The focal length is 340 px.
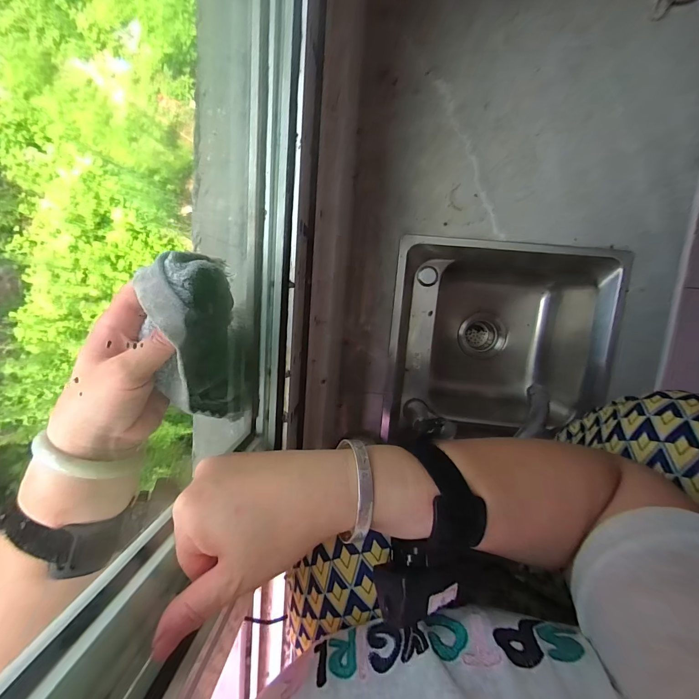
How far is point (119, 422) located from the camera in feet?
0.748

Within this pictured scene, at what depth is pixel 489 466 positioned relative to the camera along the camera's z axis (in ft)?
0.727

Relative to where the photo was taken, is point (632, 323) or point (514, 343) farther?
point (514, 343)

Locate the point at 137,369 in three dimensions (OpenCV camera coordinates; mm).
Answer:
(-137, 13, 220)

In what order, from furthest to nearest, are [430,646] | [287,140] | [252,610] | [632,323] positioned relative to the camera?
[632,323]
[252,610]
[287,140]
[430,646]

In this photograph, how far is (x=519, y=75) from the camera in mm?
565

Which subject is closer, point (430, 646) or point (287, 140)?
point (430, 646)

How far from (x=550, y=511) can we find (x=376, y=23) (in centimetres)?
71.9

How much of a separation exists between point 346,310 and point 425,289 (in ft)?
0.509

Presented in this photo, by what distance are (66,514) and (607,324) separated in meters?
0.764

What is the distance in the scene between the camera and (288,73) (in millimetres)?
321

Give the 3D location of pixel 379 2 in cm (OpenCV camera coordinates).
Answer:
(4.8, -55.4, 54.2)

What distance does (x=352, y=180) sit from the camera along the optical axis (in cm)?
59.5

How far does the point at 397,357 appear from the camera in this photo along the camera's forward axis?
2.091 ft

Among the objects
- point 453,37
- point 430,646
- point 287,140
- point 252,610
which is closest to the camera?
point 430,646

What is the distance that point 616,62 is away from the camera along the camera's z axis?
0.551 meters

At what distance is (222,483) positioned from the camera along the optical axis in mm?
182

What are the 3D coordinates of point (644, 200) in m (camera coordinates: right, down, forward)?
(0.486, -0.246, 0.560)

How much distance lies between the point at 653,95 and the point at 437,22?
1.205 ft

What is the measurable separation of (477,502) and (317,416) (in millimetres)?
274

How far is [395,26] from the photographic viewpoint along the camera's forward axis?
55.7cm

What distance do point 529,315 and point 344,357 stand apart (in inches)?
17.74

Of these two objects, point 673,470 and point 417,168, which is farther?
point 417,168
